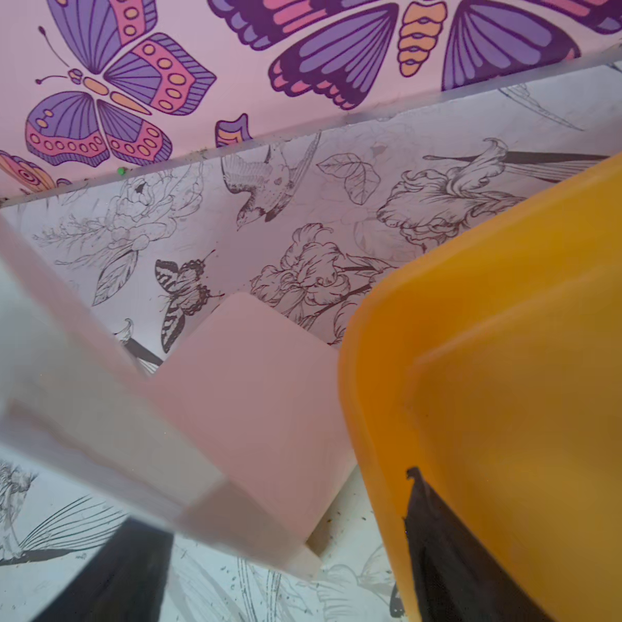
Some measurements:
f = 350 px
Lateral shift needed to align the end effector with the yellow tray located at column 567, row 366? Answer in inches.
5.6 inches to the right.
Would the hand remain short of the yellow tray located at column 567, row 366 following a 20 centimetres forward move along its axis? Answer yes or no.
No.
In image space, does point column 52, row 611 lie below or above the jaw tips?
Below.
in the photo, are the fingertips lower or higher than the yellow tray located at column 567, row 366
Lower.
